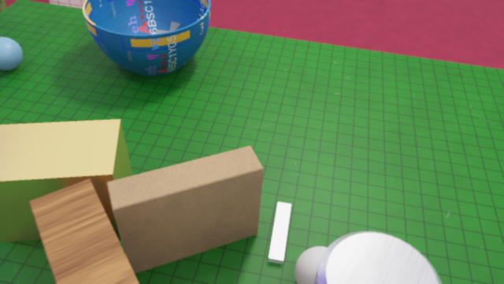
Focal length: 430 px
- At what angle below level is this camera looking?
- 44 deg
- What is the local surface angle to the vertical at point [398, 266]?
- 90 deg
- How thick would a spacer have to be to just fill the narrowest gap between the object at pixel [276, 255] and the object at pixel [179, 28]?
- 21.5 centimetres
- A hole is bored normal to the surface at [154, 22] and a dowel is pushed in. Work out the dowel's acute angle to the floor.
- 36 deg
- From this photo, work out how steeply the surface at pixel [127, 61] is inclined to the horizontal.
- 65 deg
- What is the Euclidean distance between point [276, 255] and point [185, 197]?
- 10.2 centimetres
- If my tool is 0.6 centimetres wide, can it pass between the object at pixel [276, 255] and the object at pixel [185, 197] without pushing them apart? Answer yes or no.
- Yes
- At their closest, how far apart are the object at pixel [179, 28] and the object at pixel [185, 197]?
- 19.9 centimetres
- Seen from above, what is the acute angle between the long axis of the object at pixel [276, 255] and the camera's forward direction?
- 8 deg
